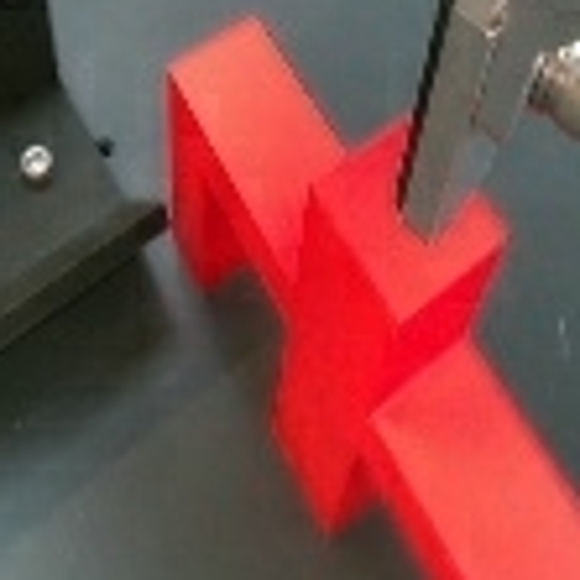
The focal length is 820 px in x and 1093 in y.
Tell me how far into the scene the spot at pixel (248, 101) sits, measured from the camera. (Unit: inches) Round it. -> 9 inches
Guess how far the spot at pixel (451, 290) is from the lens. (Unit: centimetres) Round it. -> 17 centimetres
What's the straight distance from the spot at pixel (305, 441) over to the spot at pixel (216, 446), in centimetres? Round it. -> 3 centimetres
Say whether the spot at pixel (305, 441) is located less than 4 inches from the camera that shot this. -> no
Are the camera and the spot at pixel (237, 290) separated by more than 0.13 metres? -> yes
